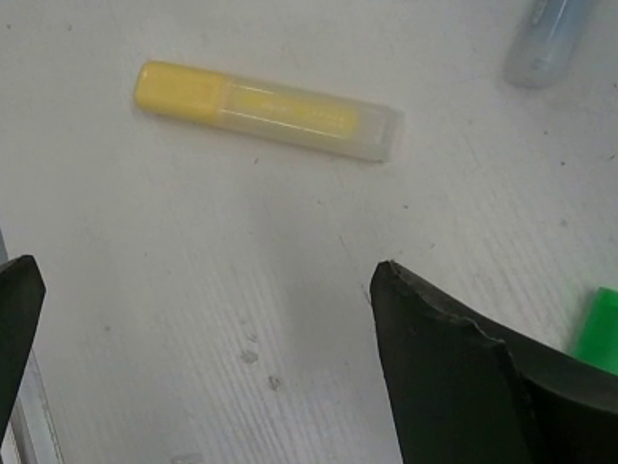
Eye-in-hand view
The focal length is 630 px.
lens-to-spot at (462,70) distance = 0.27m
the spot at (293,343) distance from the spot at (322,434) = 0.04m
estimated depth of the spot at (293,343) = 0.27m
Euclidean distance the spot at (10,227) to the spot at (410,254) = 0.19m
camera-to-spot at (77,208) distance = 0.29m
